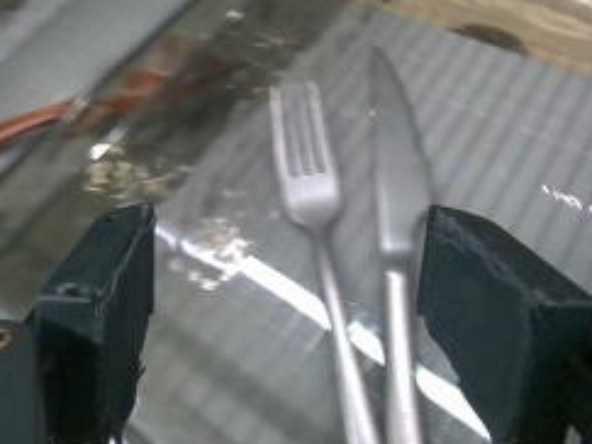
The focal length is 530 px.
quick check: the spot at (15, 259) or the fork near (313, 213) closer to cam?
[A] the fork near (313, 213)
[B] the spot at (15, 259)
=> B
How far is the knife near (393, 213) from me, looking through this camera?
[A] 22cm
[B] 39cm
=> A
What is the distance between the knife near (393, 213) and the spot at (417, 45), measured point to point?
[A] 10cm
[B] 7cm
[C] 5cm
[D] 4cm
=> A
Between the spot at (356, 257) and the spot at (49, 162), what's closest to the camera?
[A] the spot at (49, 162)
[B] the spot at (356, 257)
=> A
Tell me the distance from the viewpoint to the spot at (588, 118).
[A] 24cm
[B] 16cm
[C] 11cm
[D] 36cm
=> A
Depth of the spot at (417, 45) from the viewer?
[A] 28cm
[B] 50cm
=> A
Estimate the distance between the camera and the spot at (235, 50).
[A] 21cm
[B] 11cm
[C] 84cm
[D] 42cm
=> A
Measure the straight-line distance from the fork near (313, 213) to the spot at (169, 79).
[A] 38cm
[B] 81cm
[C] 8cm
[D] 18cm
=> C
